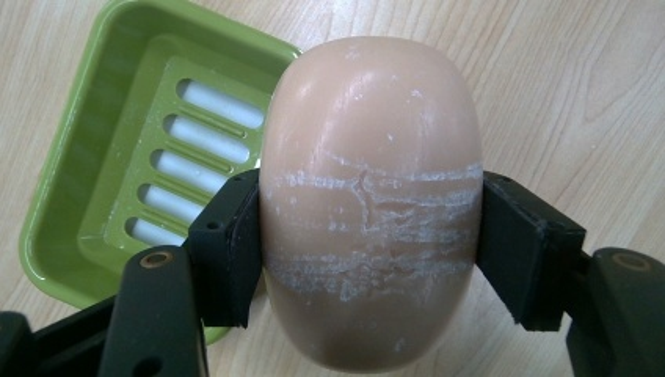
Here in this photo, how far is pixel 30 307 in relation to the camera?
178 mm

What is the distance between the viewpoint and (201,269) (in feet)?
0.222

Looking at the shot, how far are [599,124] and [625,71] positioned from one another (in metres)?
0.026

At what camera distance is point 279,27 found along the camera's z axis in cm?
16.1

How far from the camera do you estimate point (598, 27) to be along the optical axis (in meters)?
0.155

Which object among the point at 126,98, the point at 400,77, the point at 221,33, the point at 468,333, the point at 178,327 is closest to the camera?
the point at 178,327

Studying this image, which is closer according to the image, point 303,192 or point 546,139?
point 303,192

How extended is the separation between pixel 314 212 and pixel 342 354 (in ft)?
0.113

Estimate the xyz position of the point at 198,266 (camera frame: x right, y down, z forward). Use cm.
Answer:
(-2.7, 1.5, 6.8)

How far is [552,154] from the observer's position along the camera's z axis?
0.161 meters

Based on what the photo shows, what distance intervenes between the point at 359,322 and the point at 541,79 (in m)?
0.147

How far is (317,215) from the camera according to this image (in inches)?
2.82

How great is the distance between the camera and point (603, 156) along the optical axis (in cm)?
16.0

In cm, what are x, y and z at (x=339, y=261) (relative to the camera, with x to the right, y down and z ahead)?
(0.1, 1.5, 7.3)

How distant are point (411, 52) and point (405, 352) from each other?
6.9cm

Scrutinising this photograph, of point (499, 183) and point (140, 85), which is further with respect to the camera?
point (140, 85)

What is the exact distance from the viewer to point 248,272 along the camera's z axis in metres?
0.077

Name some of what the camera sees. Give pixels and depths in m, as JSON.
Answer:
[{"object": "peach-coloured oval soap bar", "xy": [370, 204], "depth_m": 0.070}, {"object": "green slotted soap dish", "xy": [101, 165], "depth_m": 0.150}]
